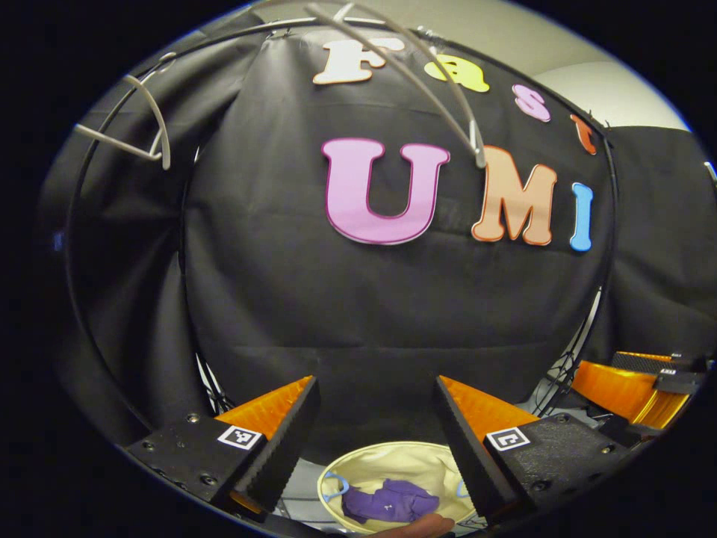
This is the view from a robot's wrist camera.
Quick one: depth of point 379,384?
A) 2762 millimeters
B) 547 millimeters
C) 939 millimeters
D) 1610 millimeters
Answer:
B) 547 millimeters
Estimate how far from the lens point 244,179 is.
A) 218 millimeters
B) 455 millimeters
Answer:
B) 455 millimeters
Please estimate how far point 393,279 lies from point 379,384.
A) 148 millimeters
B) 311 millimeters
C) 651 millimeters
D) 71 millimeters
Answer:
B) 311 millimeters
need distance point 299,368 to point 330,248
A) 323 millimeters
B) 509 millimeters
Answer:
A) 323 millimeters
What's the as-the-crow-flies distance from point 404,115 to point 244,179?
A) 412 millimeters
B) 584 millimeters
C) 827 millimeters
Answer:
A) 412 millimeters
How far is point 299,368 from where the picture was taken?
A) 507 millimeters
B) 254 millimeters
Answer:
A) 507 millimeters
